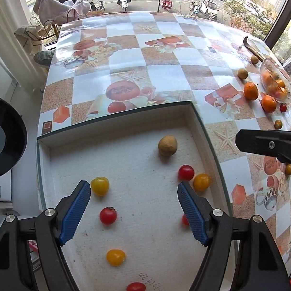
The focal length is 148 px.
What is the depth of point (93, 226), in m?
0.157
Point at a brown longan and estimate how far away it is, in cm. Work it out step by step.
Location: (167, 145)
Edge pixels: (158, 151), (176, 140)
Size in pixels = sqrt((176 - 158)^2 + (151 - 140)^2) = 21 px
True size: about 2.6 cm
Distance = focal length * true size / size in pixels = 148 * 2.6 / 21 = 18.3 cm
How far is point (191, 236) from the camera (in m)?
0.153
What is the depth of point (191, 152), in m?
0.189
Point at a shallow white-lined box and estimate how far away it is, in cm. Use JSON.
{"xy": [198, 121], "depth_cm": 17.3}
